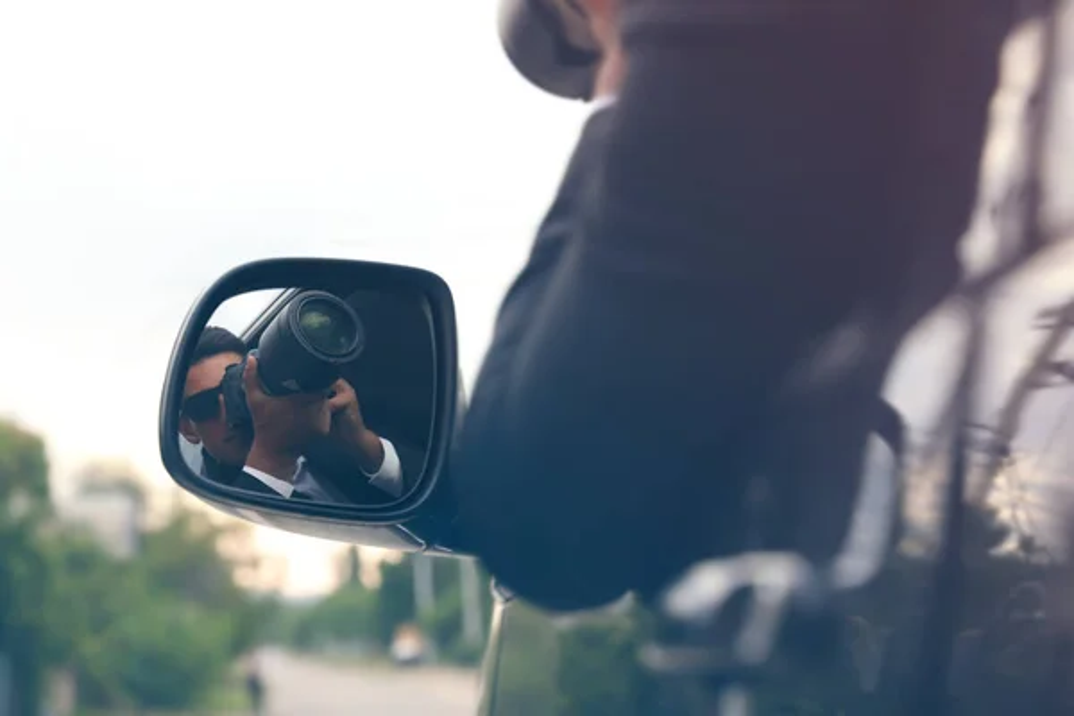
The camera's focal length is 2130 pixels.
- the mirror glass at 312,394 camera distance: 154 centimeters
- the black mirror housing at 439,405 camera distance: 154 centimeters
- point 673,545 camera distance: 140 centimeters
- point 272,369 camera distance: 154 centimeters
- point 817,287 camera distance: 136 centimeters
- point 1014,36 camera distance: 133 centimeters
